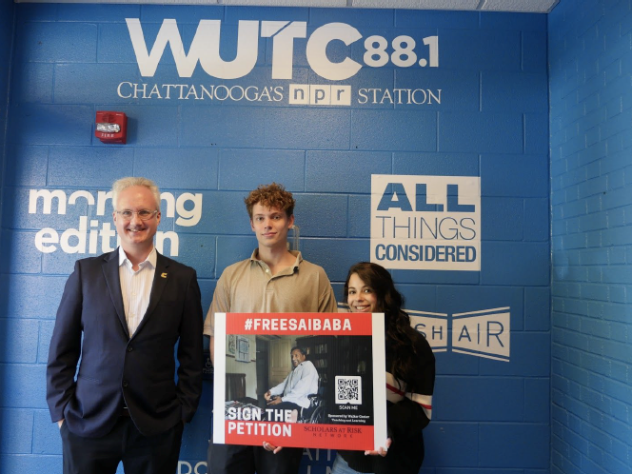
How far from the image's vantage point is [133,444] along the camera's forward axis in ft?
5.83

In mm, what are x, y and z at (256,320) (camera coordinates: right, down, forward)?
(-224, 313, 1634)

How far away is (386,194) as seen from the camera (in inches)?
98.0

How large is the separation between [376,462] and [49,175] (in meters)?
2.30

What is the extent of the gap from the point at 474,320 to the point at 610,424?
76 cm

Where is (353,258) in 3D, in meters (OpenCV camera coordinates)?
(0.21, 0.12, 2.47)

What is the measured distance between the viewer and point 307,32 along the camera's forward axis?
257 cm

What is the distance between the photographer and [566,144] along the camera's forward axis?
2.41 metres

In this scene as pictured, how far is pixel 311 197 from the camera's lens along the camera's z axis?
2492mm

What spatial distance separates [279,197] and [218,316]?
2.07ft

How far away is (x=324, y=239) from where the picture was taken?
2.47 m

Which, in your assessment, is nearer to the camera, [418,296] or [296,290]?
[296,290]

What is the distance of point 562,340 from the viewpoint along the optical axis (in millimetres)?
2379

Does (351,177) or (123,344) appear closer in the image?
(123,344)

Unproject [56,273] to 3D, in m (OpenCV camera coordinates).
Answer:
(-1.47, 0.21, 2.46)

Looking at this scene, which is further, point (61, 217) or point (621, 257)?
point (61, 217)

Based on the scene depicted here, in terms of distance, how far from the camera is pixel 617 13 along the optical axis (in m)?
2.05

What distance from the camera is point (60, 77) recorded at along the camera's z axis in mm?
2552

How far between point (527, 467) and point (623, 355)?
0.91 m

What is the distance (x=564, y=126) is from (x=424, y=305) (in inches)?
49.8

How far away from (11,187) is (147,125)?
0.86 m
